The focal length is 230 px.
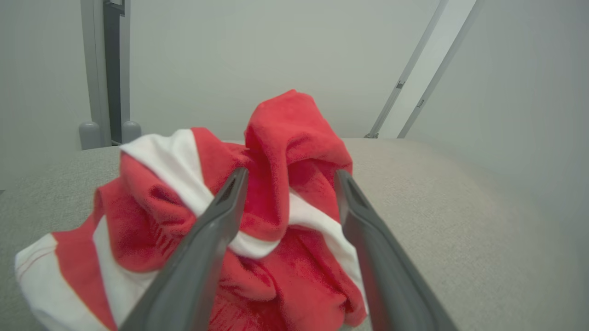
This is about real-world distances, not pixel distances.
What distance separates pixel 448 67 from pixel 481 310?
40.87 inches

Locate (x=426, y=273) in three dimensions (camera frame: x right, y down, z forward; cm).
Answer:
(14.1, 11.6, 23.1)

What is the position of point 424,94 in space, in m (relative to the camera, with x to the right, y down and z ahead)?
(0.614, -0.321, 1.027)

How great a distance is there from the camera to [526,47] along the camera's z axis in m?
0.72

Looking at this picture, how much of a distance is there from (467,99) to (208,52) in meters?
0.97

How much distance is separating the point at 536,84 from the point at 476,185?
545 millimetres

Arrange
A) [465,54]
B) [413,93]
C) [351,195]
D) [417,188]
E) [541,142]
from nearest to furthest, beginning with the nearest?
[351,195], [417,188], [541,142], [465,54], [413,93]

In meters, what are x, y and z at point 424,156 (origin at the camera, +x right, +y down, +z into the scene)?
(0.340, -0.018, 0.572)

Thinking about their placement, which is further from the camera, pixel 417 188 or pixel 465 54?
pixel 465 54

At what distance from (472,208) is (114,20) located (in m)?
0.76

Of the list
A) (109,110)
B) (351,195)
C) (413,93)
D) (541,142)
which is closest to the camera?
(351,195)

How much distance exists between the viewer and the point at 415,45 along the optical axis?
0.96 metres

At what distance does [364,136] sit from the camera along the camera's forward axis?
118.4cm

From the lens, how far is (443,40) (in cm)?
93.9

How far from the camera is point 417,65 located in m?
1.03

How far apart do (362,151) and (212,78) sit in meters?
0.42

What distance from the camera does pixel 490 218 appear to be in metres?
0.39

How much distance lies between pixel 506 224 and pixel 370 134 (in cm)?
86.2

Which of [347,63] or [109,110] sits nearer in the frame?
[109,110]

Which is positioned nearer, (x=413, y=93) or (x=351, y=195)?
(x=351, y=195)

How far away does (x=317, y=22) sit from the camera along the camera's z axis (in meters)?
0.65

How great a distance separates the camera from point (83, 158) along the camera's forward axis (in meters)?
0.26

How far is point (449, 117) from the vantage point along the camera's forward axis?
3.113 feet
